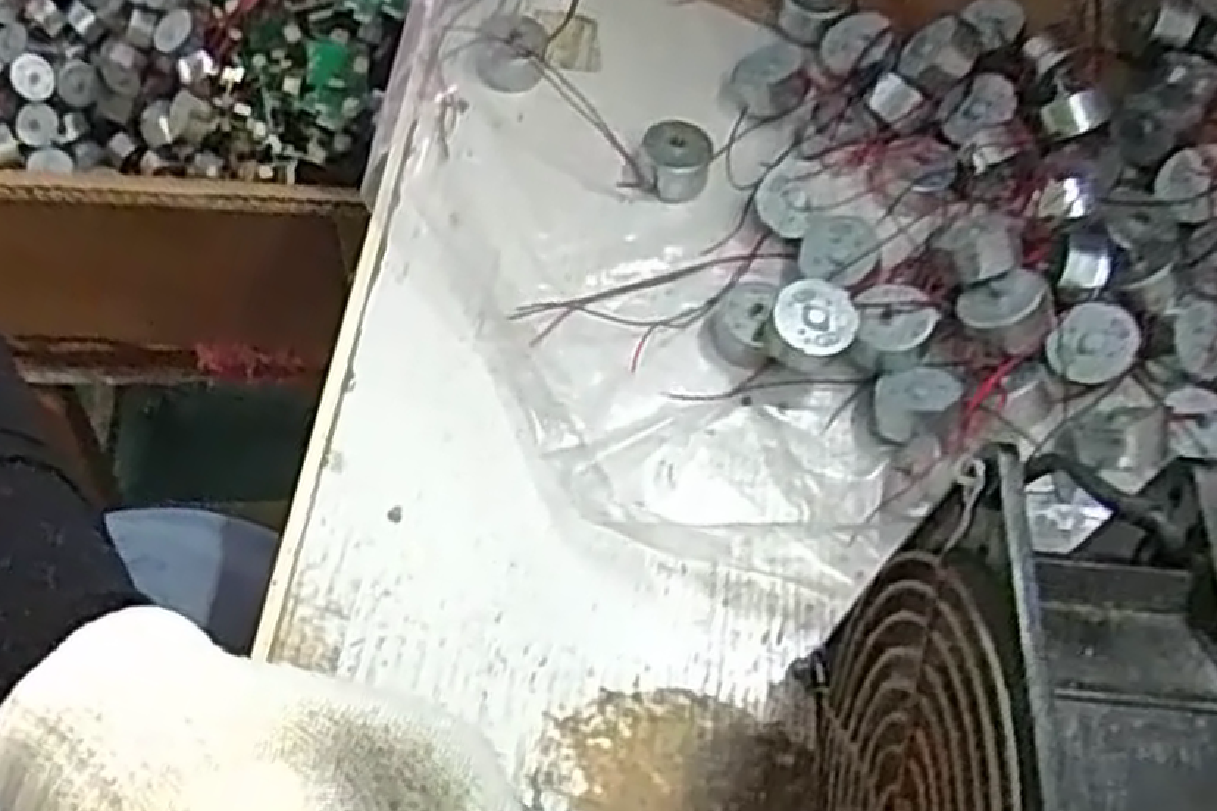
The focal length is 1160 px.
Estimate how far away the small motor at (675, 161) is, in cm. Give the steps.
Opposite edges: (673, 119), (673, 203)
Physical span: about 2.8 cm
Span in pixels = 203 - 119 = 84 px
Distance = focal length * physical span / span in pixels = 1160 * 2.8 / 84 = 38.7 cm
